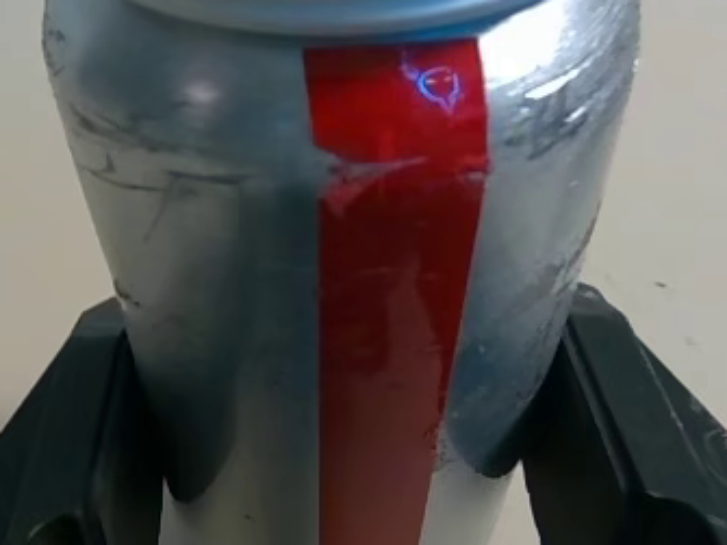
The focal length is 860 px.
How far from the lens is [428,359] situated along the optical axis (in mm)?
76

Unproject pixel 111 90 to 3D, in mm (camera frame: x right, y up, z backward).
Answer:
(-19, 14, -63)

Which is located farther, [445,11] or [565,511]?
[565,511]

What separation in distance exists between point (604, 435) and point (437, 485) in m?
0.018

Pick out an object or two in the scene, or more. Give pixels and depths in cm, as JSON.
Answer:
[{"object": "bottle", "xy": [341, 244], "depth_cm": 6.5}]

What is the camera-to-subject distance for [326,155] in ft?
0.199

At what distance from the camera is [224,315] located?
73 mm

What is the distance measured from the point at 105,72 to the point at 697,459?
6.2cm

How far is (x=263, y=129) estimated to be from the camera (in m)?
0.060

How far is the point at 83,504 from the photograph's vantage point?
75mm

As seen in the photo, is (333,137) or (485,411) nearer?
(333,137)

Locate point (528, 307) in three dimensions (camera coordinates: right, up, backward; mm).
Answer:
(15, -3, -79)

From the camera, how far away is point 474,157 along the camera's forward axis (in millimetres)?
63

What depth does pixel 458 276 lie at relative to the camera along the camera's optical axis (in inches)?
2.77

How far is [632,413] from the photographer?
0.086 m

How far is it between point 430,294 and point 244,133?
21 mm
